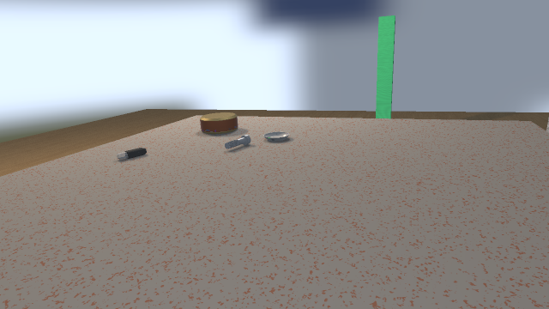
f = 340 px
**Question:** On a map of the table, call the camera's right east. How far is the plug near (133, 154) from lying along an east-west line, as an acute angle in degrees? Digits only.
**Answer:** 45

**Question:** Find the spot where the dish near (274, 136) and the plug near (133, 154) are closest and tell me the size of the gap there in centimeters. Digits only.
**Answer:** 21.9

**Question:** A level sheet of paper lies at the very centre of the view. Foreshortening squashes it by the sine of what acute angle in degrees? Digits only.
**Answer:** 16

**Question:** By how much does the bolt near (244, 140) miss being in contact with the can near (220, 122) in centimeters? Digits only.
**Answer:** 10.9

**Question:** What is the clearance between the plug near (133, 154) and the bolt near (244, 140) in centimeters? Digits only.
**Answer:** 14.3

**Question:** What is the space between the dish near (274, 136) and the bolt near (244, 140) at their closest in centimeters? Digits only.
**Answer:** 3.2

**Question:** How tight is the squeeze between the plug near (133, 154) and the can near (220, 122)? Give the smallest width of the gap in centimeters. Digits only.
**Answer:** 16.2

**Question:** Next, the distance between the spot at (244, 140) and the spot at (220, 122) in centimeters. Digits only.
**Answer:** 12.9

